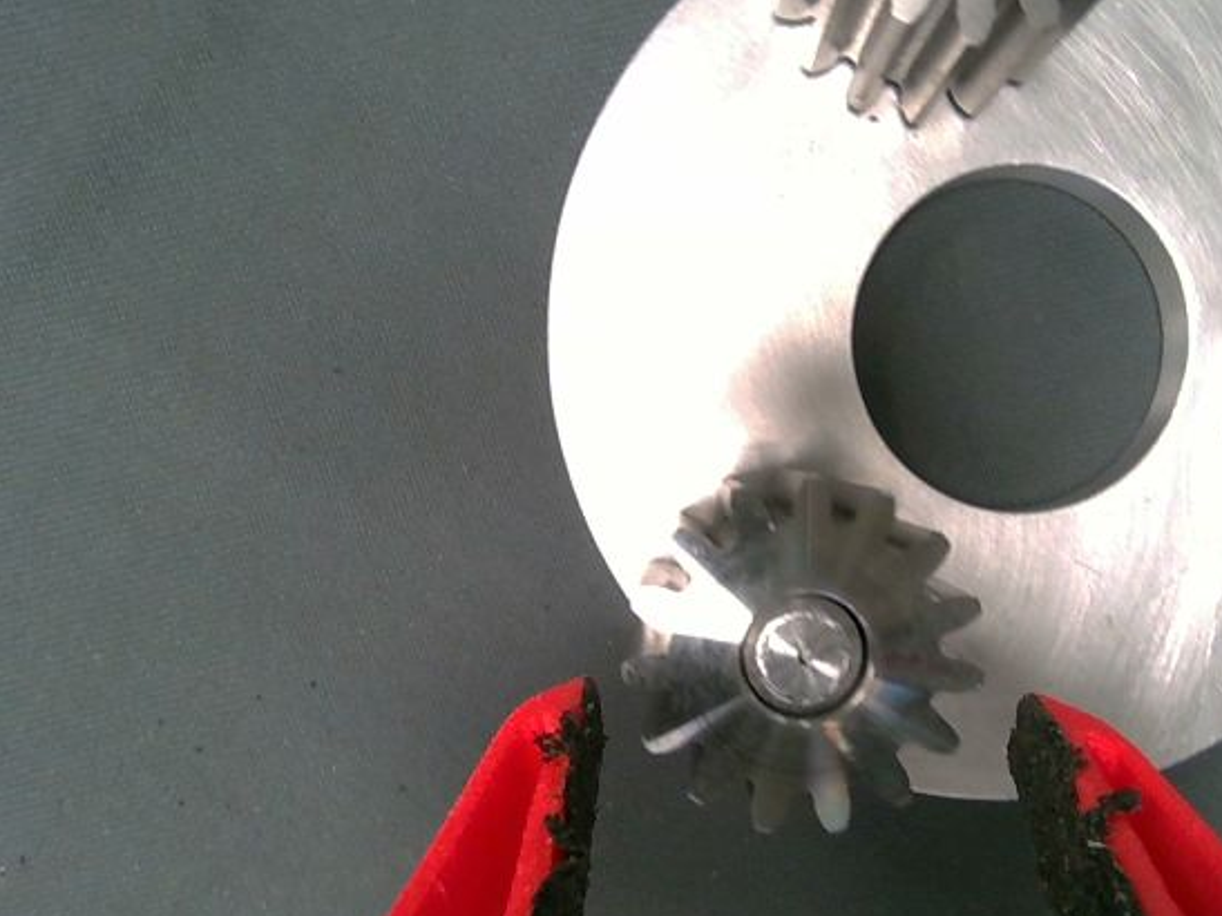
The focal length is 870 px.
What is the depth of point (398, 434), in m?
0.128
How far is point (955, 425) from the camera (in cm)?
13.3
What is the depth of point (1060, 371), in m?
0.134
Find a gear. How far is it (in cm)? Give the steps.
Position in the image: (794, 660)
Endpoints: (647, 578), (945, 722)
Span in the image = √((945 - 647)² + (722 - 578)²) = 331 px
Real span ≈ 3.6 cm
Distance = focal length · real span / span in the image = 870 · 3.6 / 331 = 9.5 cm
